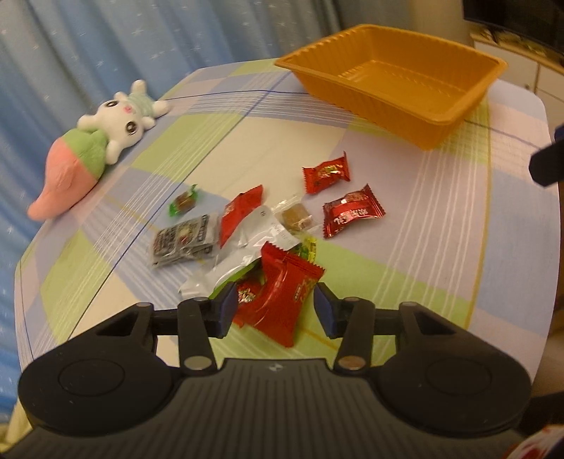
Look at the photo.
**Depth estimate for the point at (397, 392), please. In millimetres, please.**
approximately 46 millimetres

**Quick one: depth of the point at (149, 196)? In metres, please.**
approximately 0.342 metres

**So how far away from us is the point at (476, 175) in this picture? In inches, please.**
approximately 7.8 inches

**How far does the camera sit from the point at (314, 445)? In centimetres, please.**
approximately 3.6 centimetres

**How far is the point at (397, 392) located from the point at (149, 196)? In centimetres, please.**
approximately 36.8 centimetres

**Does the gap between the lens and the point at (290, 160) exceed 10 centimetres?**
yes

